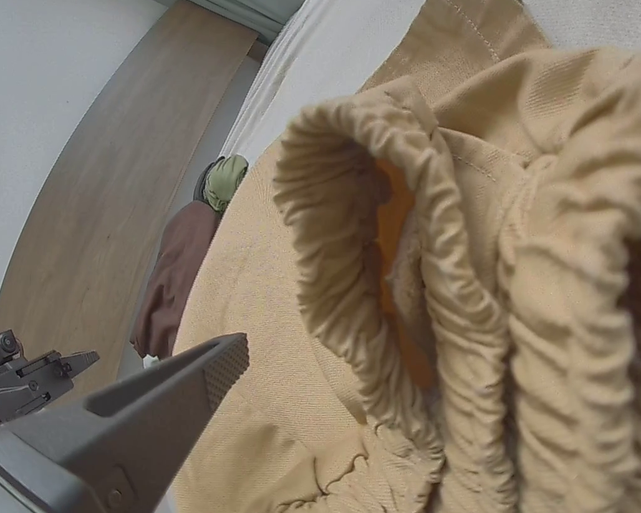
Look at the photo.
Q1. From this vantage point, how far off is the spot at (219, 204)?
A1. In this image, the depth of the spot at (219, 204) is roughly 549 mm.

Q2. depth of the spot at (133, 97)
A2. The depth of the spot at (133, 97) is 972 mm.

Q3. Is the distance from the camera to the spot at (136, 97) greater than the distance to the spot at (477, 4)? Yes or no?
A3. Yes

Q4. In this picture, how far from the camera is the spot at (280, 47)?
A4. Relative to the camera, the spot at (280, 47) sits at a depth of 907 mm.

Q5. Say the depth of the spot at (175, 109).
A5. In camera coordinates, the spot at (175, 109) has a depth of 1032 mm.

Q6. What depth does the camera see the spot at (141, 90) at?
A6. The spot at (141, 90) is at a depth of 986 mm.

